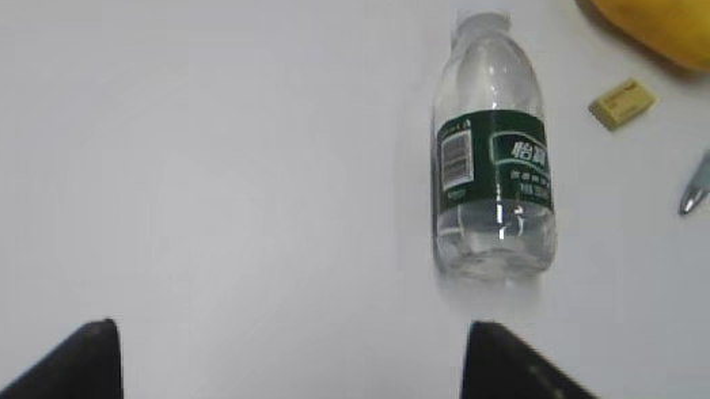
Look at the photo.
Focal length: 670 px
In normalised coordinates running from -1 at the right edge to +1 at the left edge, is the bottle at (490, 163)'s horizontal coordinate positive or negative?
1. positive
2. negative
2
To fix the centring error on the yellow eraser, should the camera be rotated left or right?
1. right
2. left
1
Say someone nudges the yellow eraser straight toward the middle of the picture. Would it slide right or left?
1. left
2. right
1
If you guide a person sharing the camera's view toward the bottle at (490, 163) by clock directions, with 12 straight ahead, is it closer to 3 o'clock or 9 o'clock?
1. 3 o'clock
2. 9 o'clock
1
